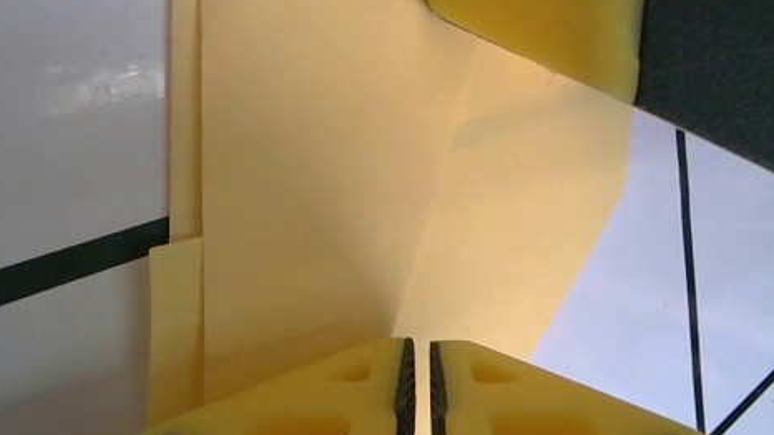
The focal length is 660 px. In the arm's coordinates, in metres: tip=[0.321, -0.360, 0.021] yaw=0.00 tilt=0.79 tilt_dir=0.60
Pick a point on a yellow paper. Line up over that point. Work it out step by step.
Yellow paper: at (338, 85)
Spot straight below the gripper: (379, 347)
Gap right in the image: about -0.008 m
Gap up in the image: about 0.040 m
Image right, in the arm's axes = (cos(yaw), sin(yaw)) = (cos(0.00), sin(0.00)) = (1.000, 0.000)
Image up, in the arm's axes = (-sin(yaw), cos(yaw)) = (0.000, 1.000)
Move = gap right * image right + gap up * image up = -0.008 * (1.000, 0.000) + 0.040 * (0.000, 1.000) = (-0.008, 0.040) m
Goal = tip + move = (0.321, -0.360) + (-0.008, 0.040) = (0.313, -0.320) m
Distance to move = sqrt((-0.008)^2 + 0.040^2) = 0.041 m
Already lined up (within 0.02 m)? 0.041 >= 0.02, so no
